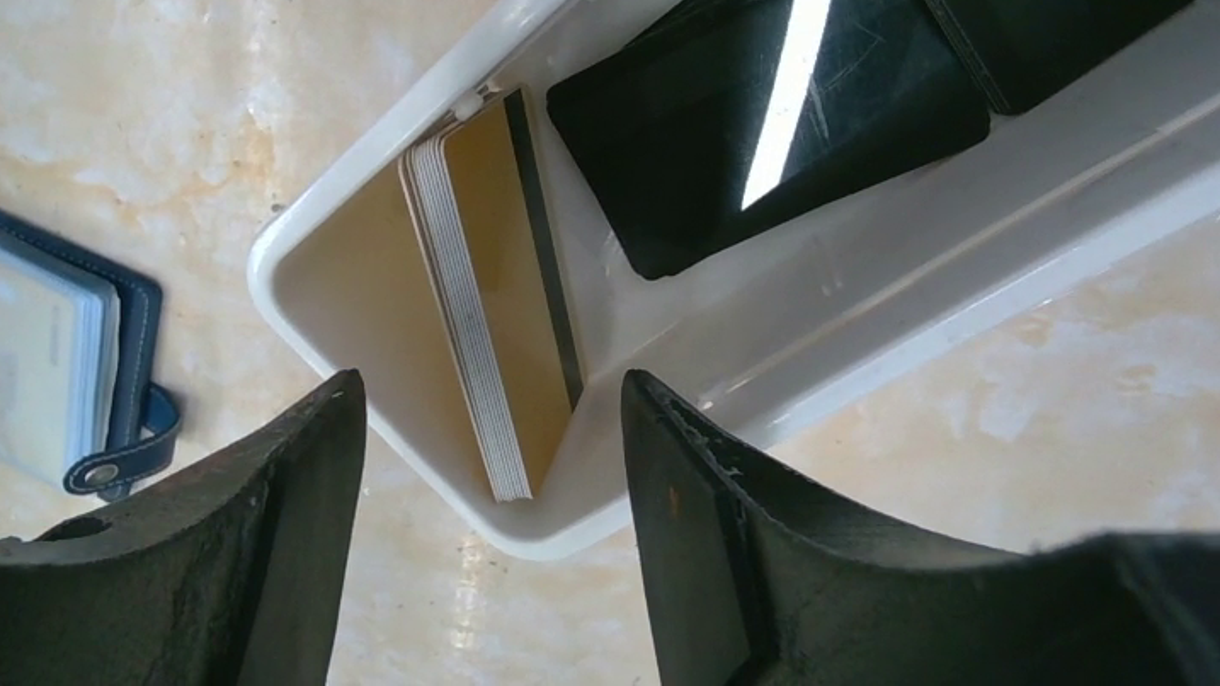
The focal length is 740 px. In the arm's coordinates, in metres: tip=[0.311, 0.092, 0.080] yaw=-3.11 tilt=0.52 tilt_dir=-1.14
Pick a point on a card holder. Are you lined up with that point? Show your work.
Card holder: at (143, 417)
Going straight down, the gripper lands at: (505, 358)
Gap right in the image ≈ -0.146 m
Gap up in the image ≈ -0.070 m
Image right, in the arm's axes = (cos(yaw), sin(yaw)) = (cos(-3.11), sin(-3.11)) = (-1.000, -0.032)
Image up, in the arm's axes = (-sin(yaw), cos(yaw)) = (0.032, -1.000)
Move = gap right × image right + gap up × image up = -0.146 × (-1.000, -0.032) + (-0.070) × (0.032, -1.000) = (0.144, 0.075) m
New position = tip + move = (0.311, 0.092) + (0.144, 0.075) = (0.455, 0.167) m
Length of the move = √(0.144² + 0.075²) = 0.162 m
Lined up (within 0.02 m)? 0.162 ≥ 0.02, so no
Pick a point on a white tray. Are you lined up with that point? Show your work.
White tray: at (839, 298)
Going straight down, the gripper lands at: (505, 358)
Gap right in the image ≈ 0.068 m
Gap up in the image ≈ 0.014 m
Image right, in the arm's axes = (cos(yaw), sin(yaw)) = (cos(-3.11), sin(-3.11)) = (-1.000, -0.032)
Image up, in the arm's axes = (-sin(yaw), cos(yaw)) = (0.032, -1.000)
Move = gap right × image right + gap up × image up = 0.068 × (-1.000, -0.032) + 0.014 × (0.032, -1.000) = (-0.068, -0.016) m
New position = tip + move = (0.311, 0.092) + (-0.068, -0.016) = (0.243, 0.076) m
Length of the move = √((-0.068)² + (-0.016)²) = 0.070 m
Lined up (within 0.02 m)? 0.070 ≥ 0.02, so no
